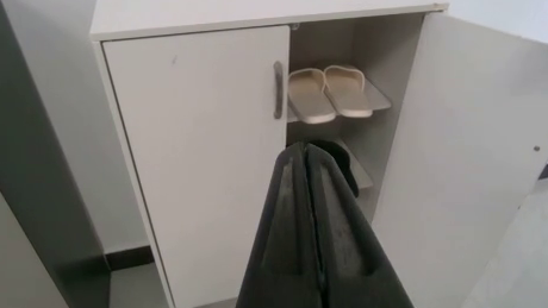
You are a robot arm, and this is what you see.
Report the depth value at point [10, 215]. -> I'd estimate 22 in.
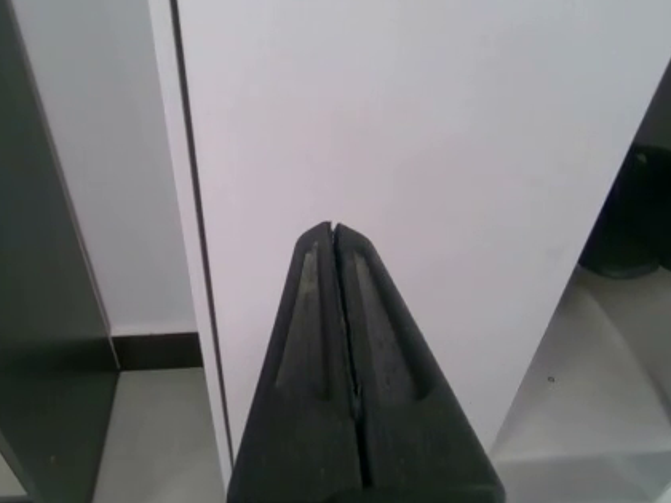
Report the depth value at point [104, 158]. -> I'd estimate 21 in.
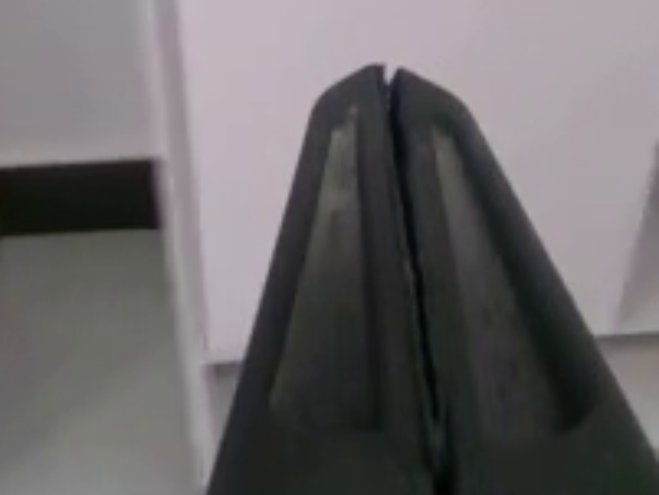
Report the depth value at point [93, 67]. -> I'd estimate 31 in.
